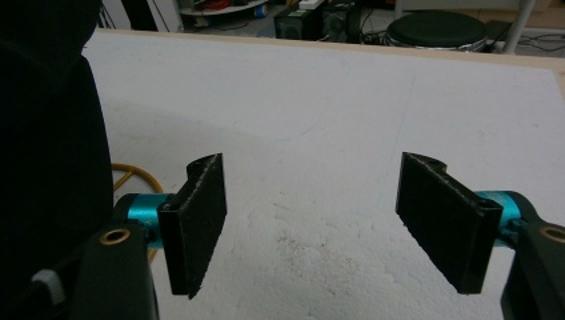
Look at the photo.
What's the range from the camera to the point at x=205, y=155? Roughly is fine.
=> I'd estimate 25 cm.
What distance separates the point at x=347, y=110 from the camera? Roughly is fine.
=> 28 cm from the camera.
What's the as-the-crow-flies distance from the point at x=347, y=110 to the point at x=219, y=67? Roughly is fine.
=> It's about 20 cm.
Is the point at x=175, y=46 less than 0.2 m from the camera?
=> no
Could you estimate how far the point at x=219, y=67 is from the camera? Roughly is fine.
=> That's 39 cm.
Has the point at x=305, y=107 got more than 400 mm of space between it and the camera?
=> no
